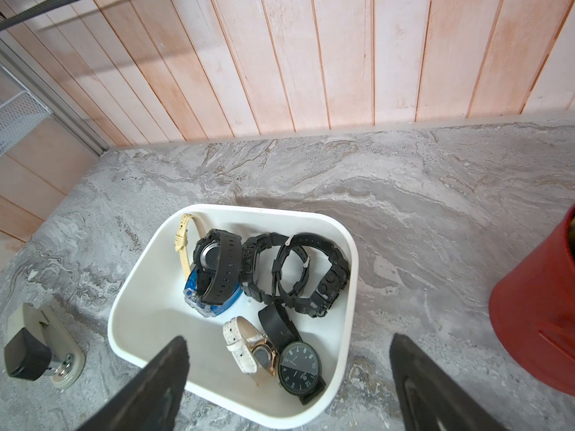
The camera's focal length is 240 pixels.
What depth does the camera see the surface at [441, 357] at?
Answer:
0.210 m
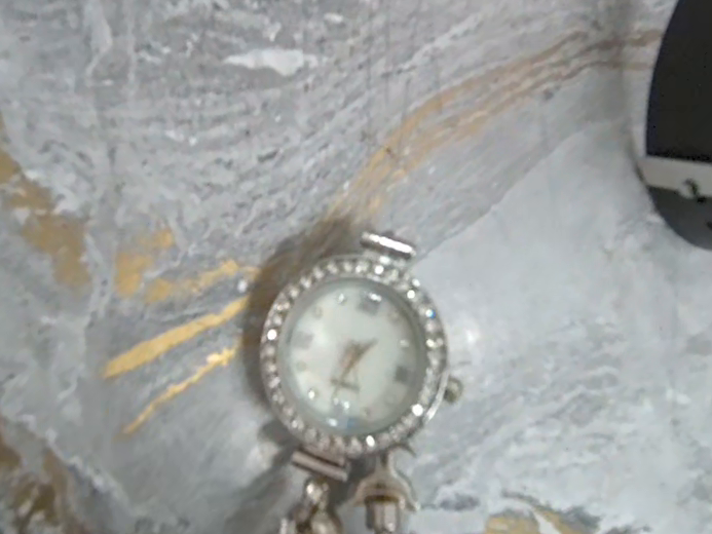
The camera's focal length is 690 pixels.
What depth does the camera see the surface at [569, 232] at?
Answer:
0.123 m
